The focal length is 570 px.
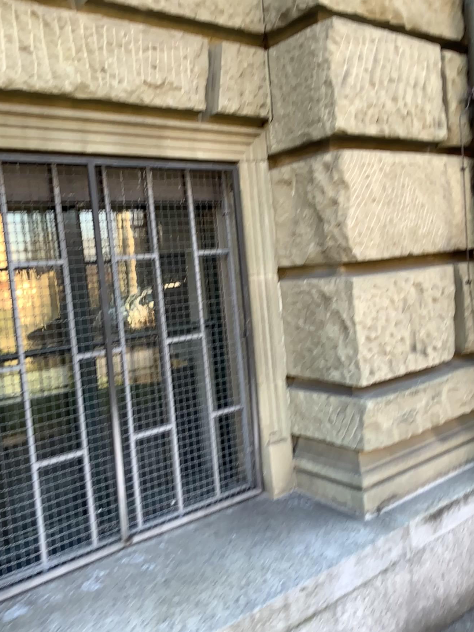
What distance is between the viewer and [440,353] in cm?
268

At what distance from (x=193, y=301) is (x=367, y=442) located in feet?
3.07

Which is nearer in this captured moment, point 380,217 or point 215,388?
point 380,217

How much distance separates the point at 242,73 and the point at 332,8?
449 millimetres

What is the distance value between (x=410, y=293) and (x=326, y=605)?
4.23 ft

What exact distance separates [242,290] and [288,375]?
17.2 inches

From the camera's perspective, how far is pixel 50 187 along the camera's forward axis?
212cm

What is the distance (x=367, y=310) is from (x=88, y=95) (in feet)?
4.40

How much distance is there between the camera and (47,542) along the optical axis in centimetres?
219

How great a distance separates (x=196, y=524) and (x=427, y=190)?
1.79 meters

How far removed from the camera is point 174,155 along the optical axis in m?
2.32

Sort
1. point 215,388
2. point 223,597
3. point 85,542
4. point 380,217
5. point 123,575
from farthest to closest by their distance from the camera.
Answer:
1. point 215,388
2. point 380,217
3. point 85,542
4. point 123,575
5. point 223,597

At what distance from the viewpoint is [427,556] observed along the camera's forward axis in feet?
7.92

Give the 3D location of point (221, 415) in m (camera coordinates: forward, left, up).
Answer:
(2.65, 0.07, -0.46)

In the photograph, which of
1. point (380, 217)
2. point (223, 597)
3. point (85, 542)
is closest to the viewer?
point (223, 597)

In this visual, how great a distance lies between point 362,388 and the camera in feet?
7.86

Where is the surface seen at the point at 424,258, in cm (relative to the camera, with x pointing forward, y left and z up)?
(260, -85, 26)

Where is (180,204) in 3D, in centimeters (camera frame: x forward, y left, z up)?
(251, 25, 49)

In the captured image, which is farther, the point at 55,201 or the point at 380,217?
the point at 380,217

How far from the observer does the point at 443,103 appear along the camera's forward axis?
2658mm

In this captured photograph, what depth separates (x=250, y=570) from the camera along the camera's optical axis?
6.73ft

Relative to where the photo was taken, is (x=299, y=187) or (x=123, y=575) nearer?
(x=123, y=575)

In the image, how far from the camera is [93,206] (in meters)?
2.23
